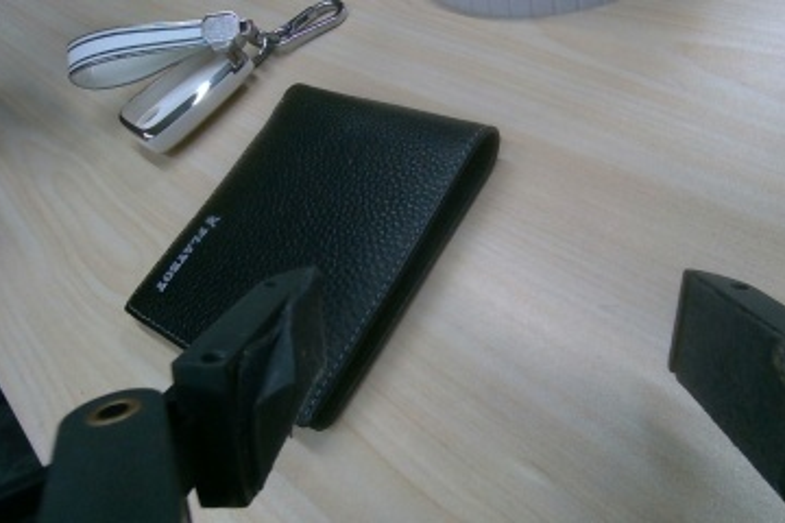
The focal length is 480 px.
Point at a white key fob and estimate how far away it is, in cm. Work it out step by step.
Location: (166, 112)
Endpoints: (138, 136), (231, 50)
Apparent size = √((231 − 138)² + (136 − 50)²) = 127 px
Actual size ≈ 6.2 cm
Distance from the camera = focal length × actual size / apparent size = 480 × 6.2 / 127 = 23.4 cm
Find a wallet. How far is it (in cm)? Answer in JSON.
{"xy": [343, 197], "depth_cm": 16.6}
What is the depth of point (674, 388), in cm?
12.5
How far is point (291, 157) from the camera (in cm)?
18.3
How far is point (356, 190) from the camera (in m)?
0.166
